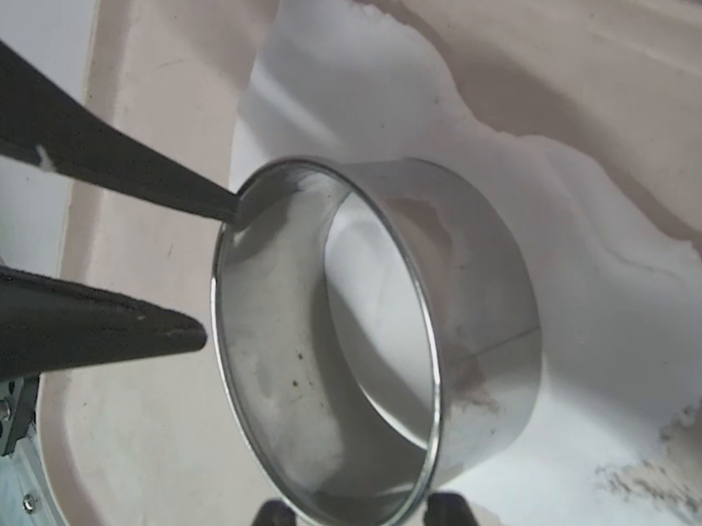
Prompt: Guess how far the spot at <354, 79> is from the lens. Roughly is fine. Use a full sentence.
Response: In this image, the depth of the spot at <354, 79> is roughly 152 millimetres.

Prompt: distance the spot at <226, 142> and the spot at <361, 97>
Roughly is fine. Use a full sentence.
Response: The spot at <226, 142> and the spot at <361, 97> are 56 millimetres apart.

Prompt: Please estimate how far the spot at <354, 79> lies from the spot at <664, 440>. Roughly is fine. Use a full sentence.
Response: The segment joining the spot at <354, 79> and the spot at <664, 440> has a length of 101 millimetres.

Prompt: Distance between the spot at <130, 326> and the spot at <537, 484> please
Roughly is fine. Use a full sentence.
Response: The spot at <130, 326> and the spot at <537, 484> are 99 millimetres apart.

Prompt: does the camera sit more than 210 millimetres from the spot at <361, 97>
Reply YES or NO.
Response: NO

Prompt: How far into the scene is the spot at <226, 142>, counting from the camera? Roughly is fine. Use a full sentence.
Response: The spot at <226, 142> has a depth from the camera of 187 millimetres.

